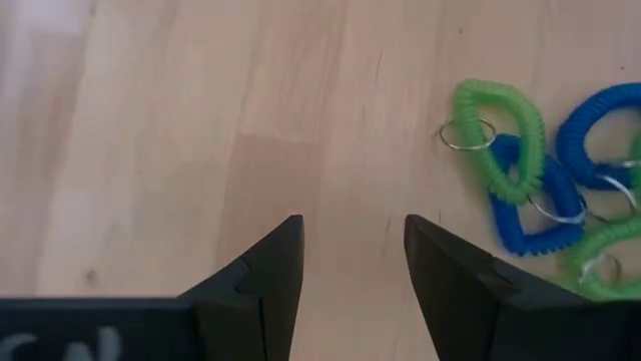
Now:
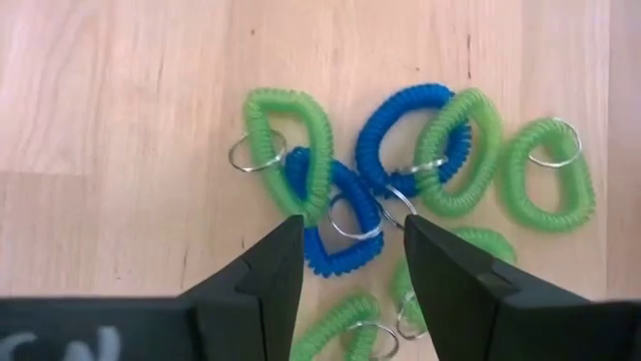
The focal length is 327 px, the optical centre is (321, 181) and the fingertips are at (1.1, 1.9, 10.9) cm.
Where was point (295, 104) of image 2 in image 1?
[506, 96]
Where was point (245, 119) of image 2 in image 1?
[453, 105]
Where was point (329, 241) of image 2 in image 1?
[528, 222]
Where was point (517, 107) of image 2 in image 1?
out of view
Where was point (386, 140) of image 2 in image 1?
[590, 134]
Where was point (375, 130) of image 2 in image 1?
[581, 124]
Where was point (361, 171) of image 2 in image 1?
[562, 161]
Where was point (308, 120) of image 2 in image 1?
[518, 111]
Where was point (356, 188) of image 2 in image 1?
[558, 175]
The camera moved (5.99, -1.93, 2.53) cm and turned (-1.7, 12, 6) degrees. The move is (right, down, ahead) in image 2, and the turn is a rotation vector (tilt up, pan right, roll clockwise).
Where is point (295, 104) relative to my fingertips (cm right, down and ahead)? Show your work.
Match in image 1: (506, 96)
Lens distortion: small
Without the rotation = (506, 96) rotated by (1.7, -12, -6) degrees = (416, 79)
Disparity in x = 416 − 295 = 121 px
Pixels from centre = 416 − 321 = 95 px
Depth = (focal length × move right − pixels from centre × move ahead) / disparity = (327 × 5.99 − 95 × 2.53) / 121 = (1958.73 − 240.35) / 121 = 1718.38 / 121 = 14.2 cm
Right of the camera = (x − centre x) × depth / focal length = (295 − 321) × 14.2 / 327 = -1.1 cm
Down from the camera = (y − centre y) × depth / focal length = (104 − 181) × 14.2 / 327 = -3.3 cm
Offset = (right, down, depth) − fingertips = (-1.1, -3.3, 14.2) − (1.1, 1.9, 10.9) = (-2.2, -5.2, 3.3) cm
Between the fingers? no
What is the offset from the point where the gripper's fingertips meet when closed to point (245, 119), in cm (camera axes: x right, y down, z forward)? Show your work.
Match in image 1: (453, 105)
Lens distortion: small
Without the rotation = (453, 105) rotated by (1.7, -12, -6) degrees = (371, 90)
Disparity in x = 371 − 245 = 126 px
Pixels from centre = 371 − 321 = 50 px
Depth = (focal length × move right − pixels from centre × move ahead) / disparity = (327 × 5.99 − 50 × 2.53) / 126 = (1958.73 − 126.5) / 126 = 1832.23 / 126 = 14.5 cm
Right of the camera = (x − centre x) × depth / focal length = (245 − 321) × 14.5 / 327 = -3.4 cm
Down from the camera = (y − centre y) × depth / focal length = (119 − 181) × 14.5 / 327 = -2.7 cm
Offset = (right, down, depth) − fingertips = (-3.4, -2.7, 14.5) − (1.1, 1.9, 10.9) = (-4.5, -4.6, 3.6) cm
Between the fingers? no
